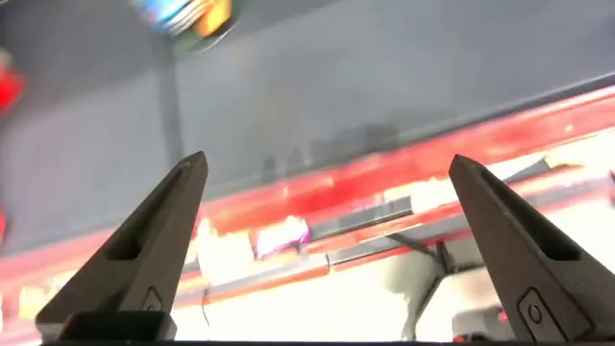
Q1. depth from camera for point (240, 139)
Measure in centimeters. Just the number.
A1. 24.5

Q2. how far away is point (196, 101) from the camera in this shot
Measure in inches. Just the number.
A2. 10.5

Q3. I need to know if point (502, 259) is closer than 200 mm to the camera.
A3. Yes.

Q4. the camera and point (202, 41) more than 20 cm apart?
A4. Yes.

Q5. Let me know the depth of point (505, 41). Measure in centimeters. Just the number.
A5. 22.5

